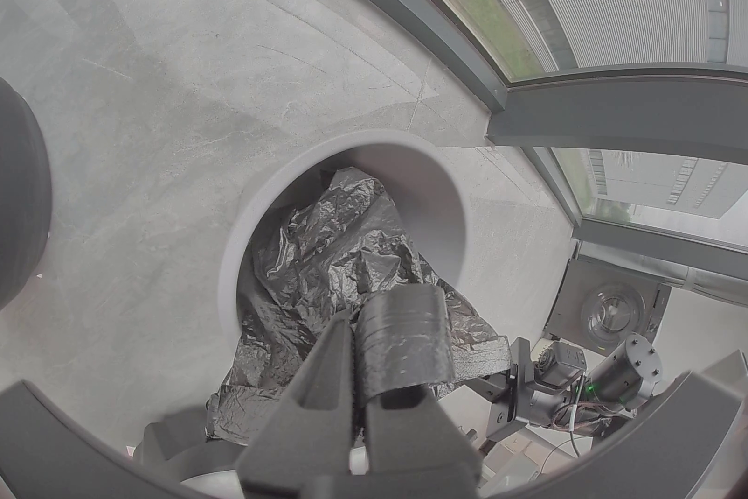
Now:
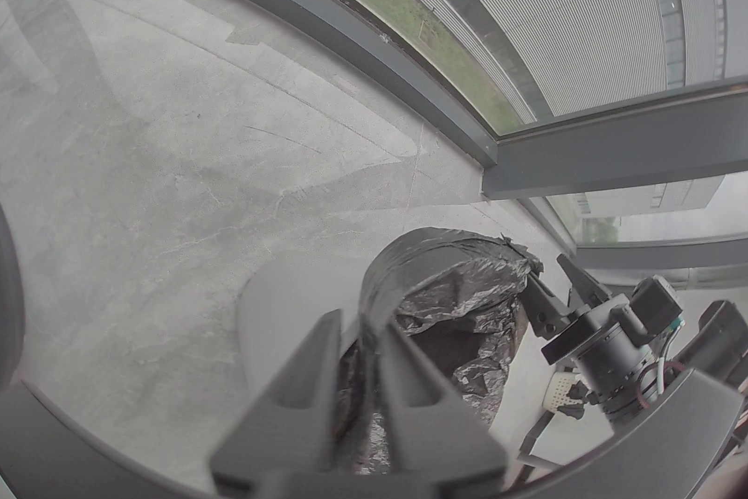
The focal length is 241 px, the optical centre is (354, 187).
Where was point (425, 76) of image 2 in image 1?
[436, 12]
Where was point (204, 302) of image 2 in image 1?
[212, 196]
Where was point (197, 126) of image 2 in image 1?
[215, 44]
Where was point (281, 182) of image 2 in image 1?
[288, 96]
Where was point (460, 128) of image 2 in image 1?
[468, 67]
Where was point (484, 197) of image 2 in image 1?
[488, 141]
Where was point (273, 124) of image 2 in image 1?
[283, 44]
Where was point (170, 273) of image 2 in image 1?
[185, 168]
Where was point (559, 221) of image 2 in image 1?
[568, 187]
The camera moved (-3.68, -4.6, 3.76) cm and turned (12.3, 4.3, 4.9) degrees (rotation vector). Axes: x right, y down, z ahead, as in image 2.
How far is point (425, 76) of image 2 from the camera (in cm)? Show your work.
In image 1: (436, 12)
Lens distortion: too large to triangulate
Depth ≈ 44.0 cm
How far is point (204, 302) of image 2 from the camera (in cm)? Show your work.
In image 1: (212, 196)
Lens distortion: too large to triangulate
Depth ≈ 25.1 cm
